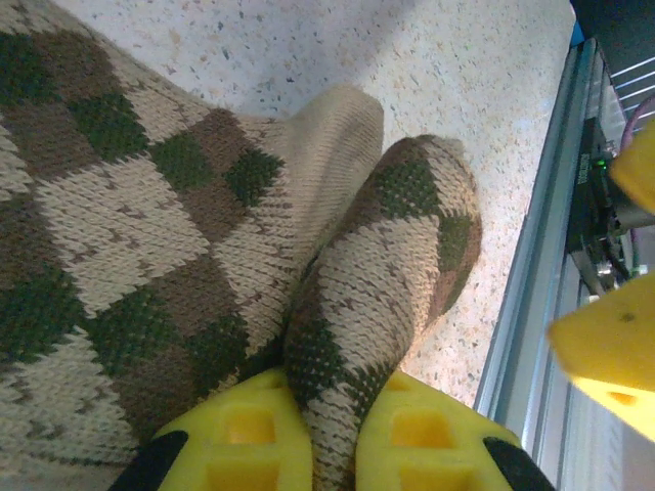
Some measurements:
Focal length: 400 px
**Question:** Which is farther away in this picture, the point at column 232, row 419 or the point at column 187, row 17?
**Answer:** The point at column 187, row 17, it's more distant.

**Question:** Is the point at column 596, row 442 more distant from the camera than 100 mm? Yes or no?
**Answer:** Yes

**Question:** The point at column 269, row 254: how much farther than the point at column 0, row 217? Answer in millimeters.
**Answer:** 27 mm more distance.

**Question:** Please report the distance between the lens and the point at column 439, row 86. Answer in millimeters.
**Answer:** Depth: 194 mm.

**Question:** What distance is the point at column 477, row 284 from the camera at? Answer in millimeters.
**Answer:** 181 mm, roughly.

